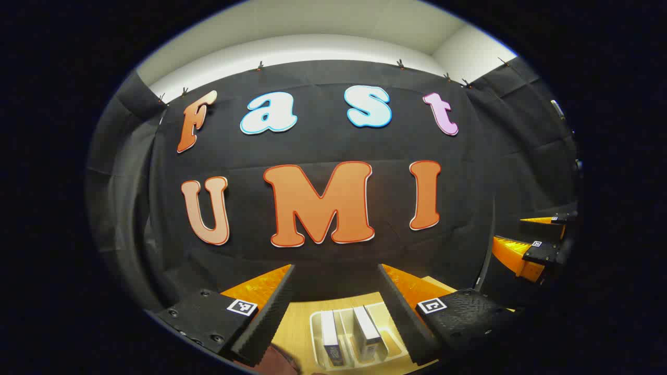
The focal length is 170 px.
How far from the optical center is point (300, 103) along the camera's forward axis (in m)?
0.562

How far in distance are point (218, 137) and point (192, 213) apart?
1.290ft

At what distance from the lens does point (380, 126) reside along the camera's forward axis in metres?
0.582

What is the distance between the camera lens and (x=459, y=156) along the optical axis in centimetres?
60.9

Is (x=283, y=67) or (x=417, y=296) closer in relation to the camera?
(x=417, y=296)

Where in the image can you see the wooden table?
(297, 325)

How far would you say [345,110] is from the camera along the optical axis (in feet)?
1.870

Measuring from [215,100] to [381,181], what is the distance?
34.07 inches

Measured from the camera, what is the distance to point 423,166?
0.588 m

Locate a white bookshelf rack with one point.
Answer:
[388,325]

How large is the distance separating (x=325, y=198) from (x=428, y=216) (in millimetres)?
421

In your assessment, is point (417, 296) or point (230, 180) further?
point (230, 180)

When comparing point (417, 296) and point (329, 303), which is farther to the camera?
point (329, 303)

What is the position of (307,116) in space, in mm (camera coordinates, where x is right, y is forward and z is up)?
(-96, 561, 314)

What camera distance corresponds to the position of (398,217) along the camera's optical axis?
0.585 m

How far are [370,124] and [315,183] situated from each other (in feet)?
1.076

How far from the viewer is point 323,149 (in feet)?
1.840

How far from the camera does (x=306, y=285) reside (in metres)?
0.576

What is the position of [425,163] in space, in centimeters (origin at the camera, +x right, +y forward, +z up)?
(37.3, 58.8, 12.5)
